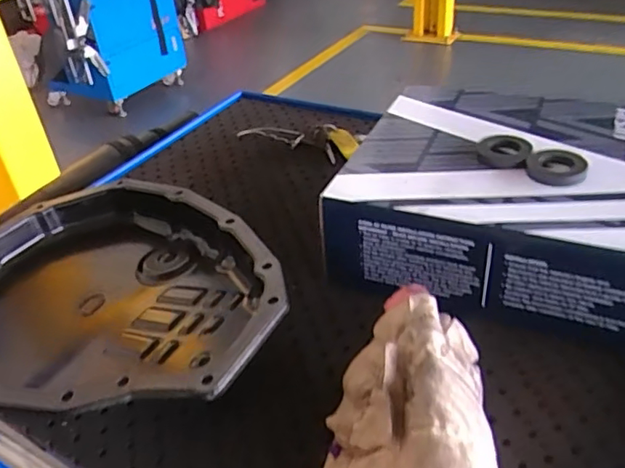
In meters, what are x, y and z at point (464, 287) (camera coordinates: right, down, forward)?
(0.099, 0.035, 0.375)

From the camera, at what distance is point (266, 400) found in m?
0.356

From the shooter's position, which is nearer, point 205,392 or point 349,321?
point 205,392

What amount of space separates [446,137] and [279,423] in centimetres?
23.7

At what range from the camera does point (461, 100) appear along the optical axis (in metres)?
0.487

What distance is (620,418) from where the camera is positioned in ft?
1.038

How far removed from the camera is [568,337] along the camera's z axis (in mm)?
356

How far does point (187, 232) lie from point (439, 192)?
0.216 metres

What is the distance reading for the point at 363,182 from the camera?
39.5 cm

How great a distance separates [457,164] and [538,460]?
0.645ft

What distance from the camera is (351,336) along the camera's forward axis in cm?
38.8

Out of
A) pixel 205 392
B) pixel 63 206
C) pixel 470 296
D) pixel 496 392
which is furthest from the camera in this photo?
pixel 63 206

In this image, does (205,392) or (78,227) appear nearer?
(205,392)

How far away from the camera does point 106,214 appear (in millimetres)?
513

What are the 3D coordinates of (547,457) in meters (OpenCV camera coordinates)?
(0.125, 0.119, 0.305)

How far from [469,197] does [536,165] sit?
0.057 m

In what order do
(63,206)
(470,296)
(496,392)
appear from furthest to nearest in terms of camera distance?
1. (63,206)
2. (470,296)
3. (496,392)

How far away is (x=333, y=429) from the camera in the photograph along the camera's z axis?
0.326 metres

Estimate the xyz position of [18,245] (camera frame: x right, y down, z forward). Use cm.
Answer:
(-24.7, 1.0, 48.1)

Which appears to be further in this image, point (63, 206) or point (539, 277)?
point (63, 206)

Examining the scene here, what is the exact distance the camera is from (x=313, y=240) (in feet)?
1.596

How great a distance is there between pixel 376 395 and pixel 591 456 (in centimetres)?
11.7

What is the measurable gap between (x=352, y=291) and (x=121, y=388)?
178mm
